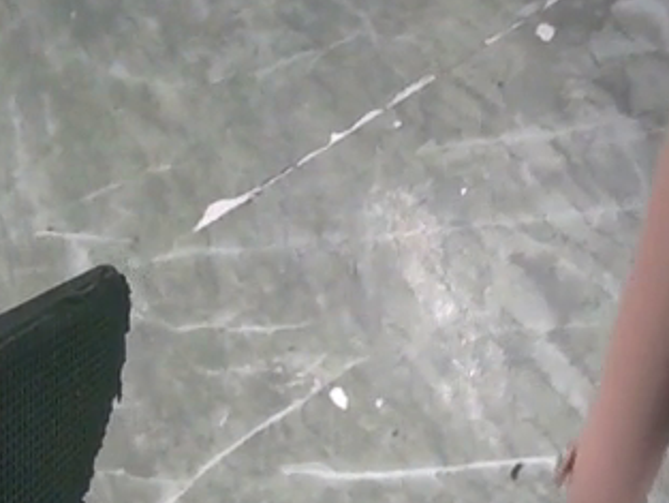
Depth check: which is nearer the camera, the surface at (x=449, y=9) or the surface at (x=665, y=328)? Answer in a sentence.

Of the surface at (x=665, y=328) and the surface at (x=449, y=9), the one nearer the lens is the surface at (x=665, y=328).

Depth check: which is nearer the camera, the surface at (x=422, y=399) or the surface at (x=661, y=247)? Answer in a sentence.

Of the surface at (x=661, y=247) and the surface at (x=422, y=399), the one nearer the lens is the surface at (x=661, y=247).

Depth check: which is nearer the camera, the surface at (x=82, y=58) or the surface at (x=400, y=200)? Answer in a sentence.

Of the surface at (x=400, y=200) and the surface at (x=82, y=58), the one nearer the lens is the surface at (x=400, y=200).

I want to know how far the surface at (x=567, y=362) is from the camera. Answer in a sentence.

The range from the camera to the surface at (x=567, y=362) is 28.6 cm.

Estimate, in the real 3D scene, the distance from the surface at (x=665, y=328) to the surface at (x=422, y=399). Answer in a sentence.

A straight line from the surface at (x=665, y=328) to the surface at (x=422, y=399) would be 19.7 cm long.

